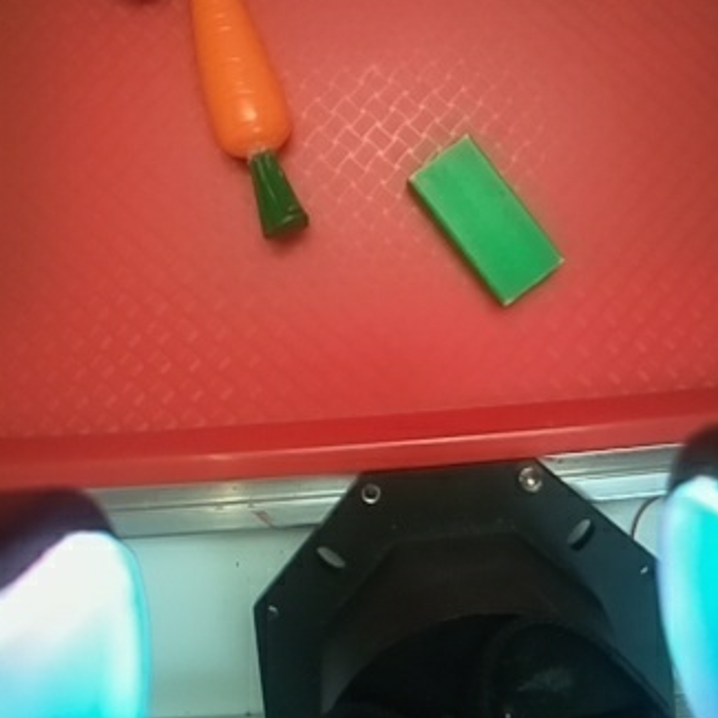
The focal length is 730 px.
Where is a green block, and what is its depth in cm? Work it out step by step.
Pixel: (487, 222)
Edges: (436, 157), (536, 286)
Size in pixels = √((536 - 436)² + (286 - 157)²) = 163 px
Physical size ≈ 6.3 cm
Depth = focal length × physical size / size in pixels = 730 × 6.3 / 163 = 28.2 cm
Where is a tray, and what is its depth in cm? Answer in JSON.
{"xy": [381, 440], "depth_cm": 26.8}
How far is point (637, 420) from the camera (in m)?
0.269
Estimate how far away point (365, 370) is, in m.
0.285
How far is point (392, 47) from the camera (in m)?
0.292
